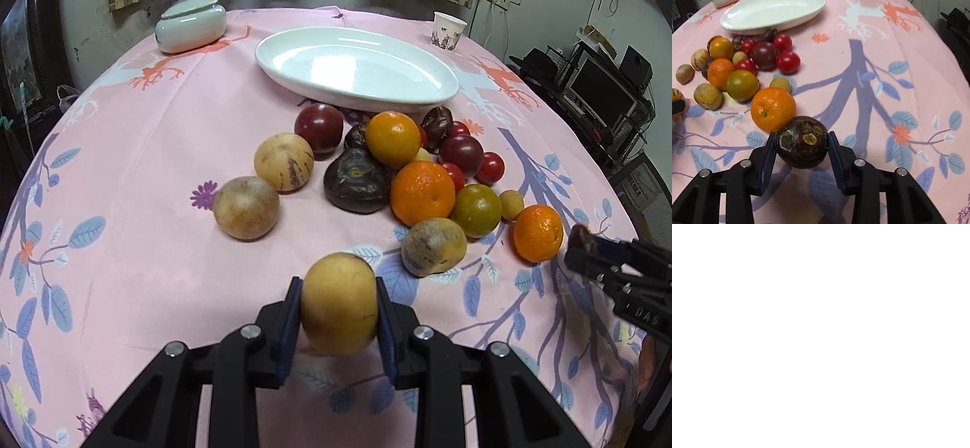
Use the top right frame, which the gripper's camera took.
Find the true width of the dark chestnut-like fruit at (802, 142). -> 1.6 inches.
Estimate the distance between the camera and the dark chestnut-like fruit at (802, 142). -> 4.0 inches.
